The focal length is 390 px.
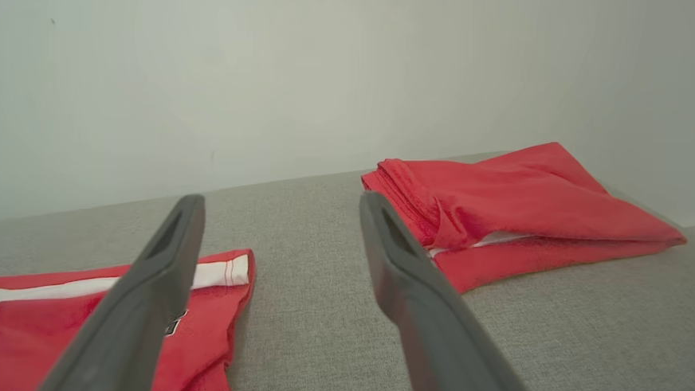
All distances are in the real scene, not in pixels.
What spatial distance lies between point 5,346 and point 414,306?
28.3cm

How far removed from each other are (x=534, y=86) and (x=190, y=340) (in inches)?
25.15

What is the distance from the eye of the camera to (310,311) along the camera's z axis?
0.906 feet

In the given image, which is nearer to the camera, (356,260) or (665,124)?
(356,260)

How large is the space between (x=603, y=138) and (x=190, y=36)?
69.9 cm

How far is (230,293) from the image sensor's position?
0.278m

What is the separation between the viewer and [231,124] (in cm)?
61.5

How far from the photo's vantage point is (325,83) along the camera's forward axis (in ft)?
2.006

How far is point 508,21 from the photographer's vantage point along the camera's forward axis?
615 mm

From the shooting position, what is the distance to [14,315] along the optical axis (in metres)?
0.240

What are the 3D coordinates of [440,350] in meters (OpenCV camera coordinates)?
(0.016, 0.027, 0.071)

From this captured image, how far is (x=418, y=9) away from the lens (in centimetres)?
59.0

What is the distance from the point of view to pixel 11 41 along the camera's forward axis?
1.706ft

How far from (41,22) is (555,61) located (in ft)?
2.584

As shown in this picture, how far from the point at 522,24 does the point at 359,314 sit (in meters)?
0.547

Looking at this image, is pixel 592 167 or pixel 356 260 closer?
pixel 356 260

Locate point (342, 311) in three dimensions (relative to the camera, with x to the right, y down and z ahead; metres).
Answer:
(-0.004, 0.082, 0.275)

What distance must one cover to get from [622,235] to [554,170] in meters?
0.098

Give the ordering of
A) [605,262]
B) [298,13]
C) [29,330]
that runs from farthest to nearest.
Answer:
[298,13] > [605,262] > [29,330]

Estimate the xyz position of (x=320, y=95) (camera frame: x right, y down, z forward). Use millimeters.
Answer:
(-44, -159, 618)

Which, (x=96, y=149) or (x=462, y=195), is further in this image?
(x=96, y=149)

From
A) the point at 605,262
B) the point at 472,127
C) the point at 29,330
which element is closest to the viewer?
the point at 29,330

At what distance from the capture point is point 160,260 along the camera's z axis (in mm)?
83
